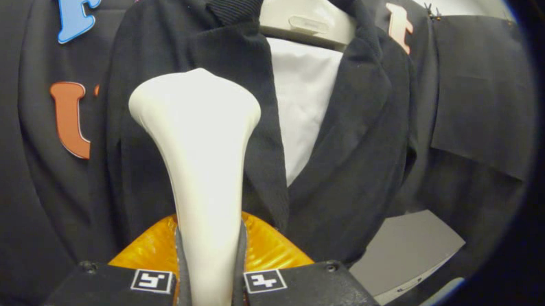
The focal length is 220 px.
[INFO] nearer to lens (the cream garment steamer at [202, 149] / the white panel at [305, 95]): cream garment steamer
[INFO] nearer to lens (the surface at [83, 65] / the black jacket at [360, 149]): black jacket at [360, 149]
[INFO] nearer to lens (the surface at [47, 138] / the surface at [368, 42]): surface at [368, 42]
[INFO] nearer to lens (the surface at [86, 23] / the surface at [209, 38]): surface at [209, 38]
[INFO] nearer to lens (the surface at [38, 131] / the surface at [301, 33]): surface at [301, 33]
[INFO] the black jacket at [360, 149] / the cream garment steamer at [202, 149] distance (centimetres): 18.0
